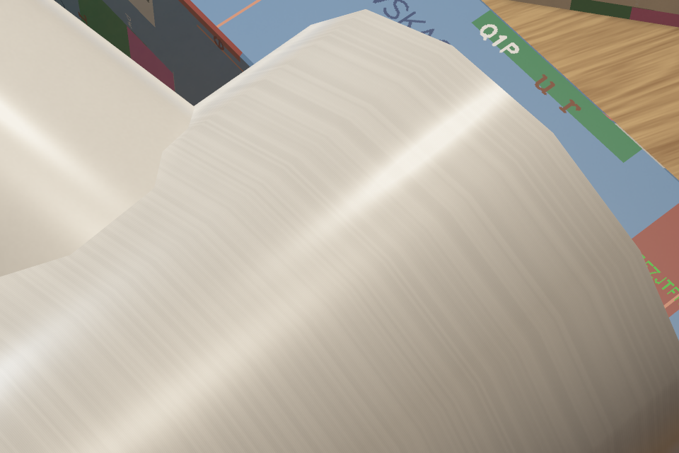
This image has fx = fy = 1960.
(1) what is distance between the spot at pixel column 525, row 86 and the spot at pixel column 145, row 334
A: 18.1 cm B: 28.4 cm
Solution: A: 18.1 cm
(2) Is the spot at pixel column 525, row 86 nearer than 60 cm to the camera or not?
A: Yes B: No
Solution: A: Yes
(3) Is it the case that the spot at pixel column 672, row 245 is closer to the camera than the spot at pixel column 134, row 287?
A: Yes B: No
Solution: B: No
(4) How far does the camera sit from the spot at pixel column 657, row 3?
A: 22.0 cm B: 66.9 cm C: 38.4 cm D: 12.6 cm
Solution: B: 66.9 cm
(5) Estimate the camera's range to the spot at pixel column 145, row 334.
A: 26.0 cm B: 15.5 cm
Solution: A: 26.0 cm
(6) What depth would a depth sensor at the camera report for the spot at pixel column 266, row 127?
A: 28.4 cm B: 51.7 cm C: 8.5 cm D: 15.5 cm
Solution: A: 28.4 cm
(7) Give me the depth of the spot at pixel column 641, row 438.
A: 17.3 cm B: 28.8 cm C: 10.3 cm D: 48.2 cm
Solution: B: 28.8 cm
